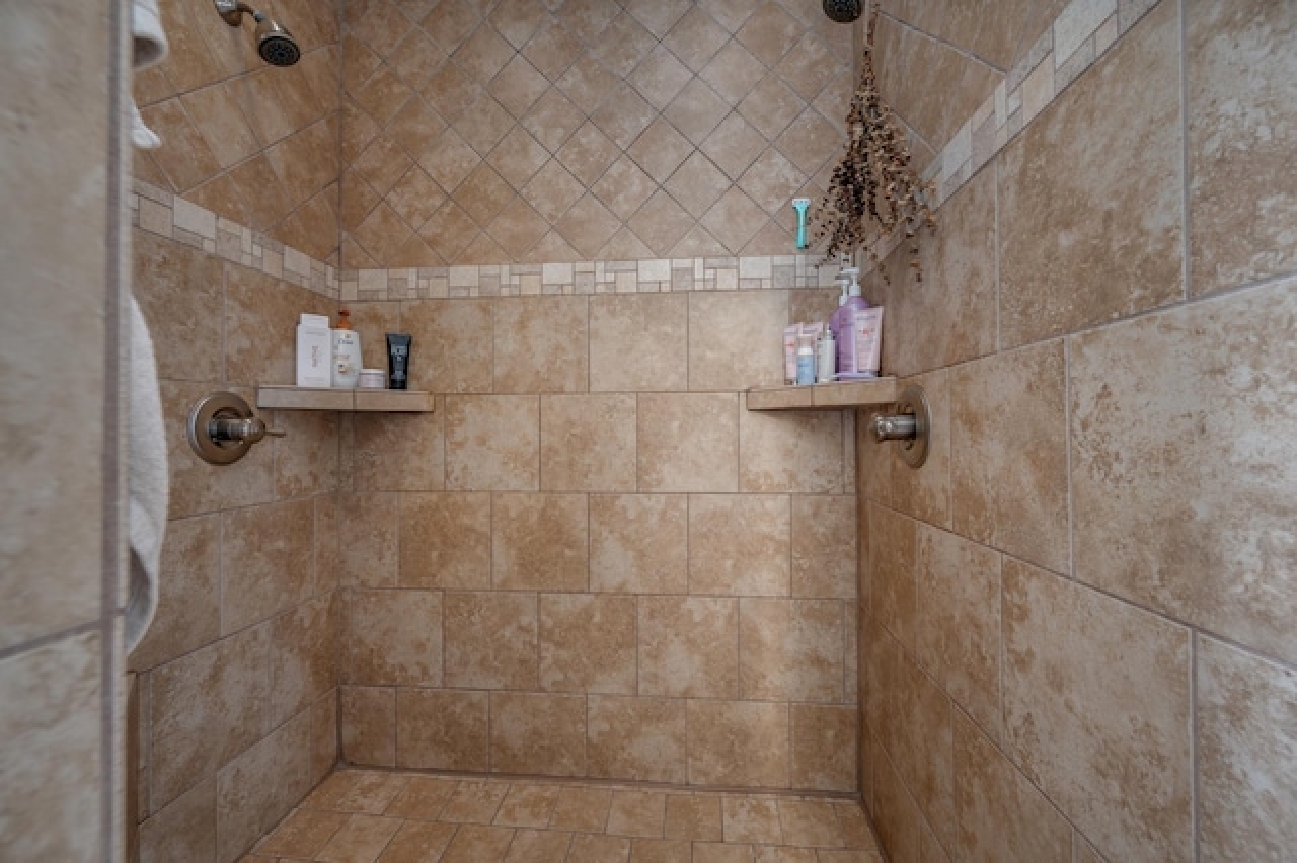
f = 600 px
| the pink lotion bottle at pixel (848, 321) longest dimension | 205 millimeters |
